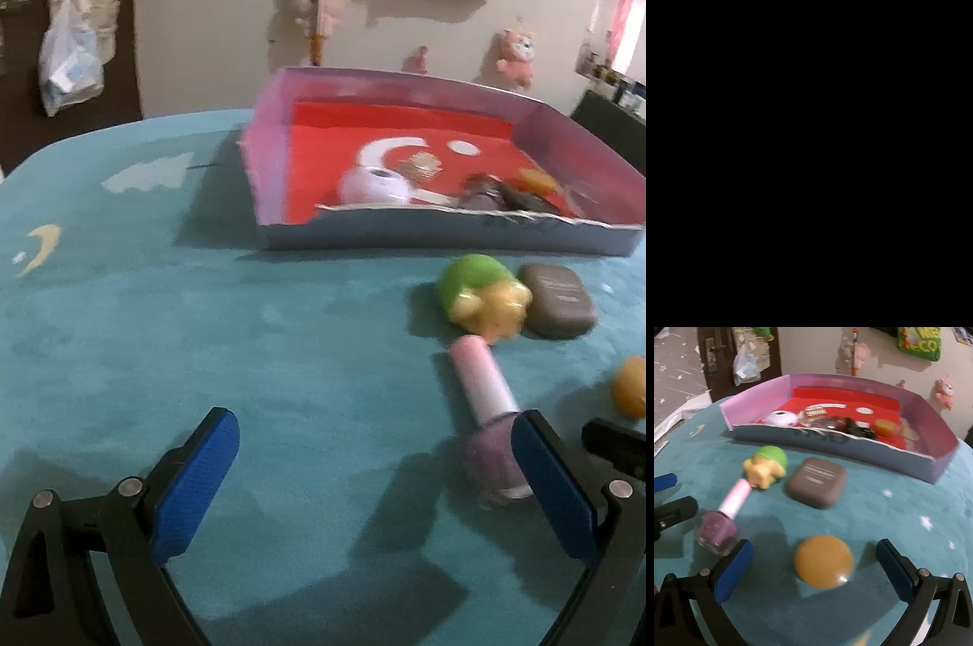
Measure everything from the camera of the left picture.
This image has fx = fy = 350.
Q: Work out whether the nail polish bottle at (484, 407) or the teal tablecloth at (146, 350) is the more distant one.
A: The teal tablecloth is further.
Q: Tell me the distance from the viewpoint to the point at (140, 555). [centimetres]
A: The point at (140, 555) sits about 5.1 cm away.
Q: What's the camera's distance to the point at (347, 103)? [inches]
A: 12.5 in or so.
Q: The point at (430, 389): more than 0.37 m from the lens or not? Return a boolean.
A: False
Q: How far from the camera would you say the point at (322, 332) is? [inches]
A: Looks like 6.7 in.
